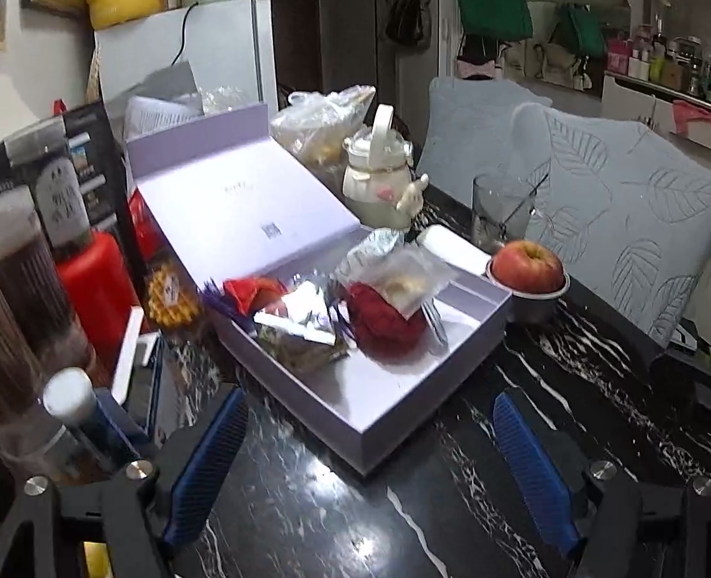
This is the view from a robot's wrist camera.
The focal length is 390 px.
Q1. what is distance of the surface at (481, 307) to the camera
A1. 410 mm

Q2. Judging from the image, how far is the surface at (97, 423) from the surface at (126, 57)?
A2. 1032 mm

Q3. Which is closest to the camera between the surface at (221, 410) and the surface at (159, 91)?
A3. The surface at (221, 410)

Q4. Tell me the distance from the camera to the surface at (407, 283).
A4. 378 mm

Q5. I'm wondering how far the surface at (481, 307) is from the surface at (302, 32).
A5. 3895 mm

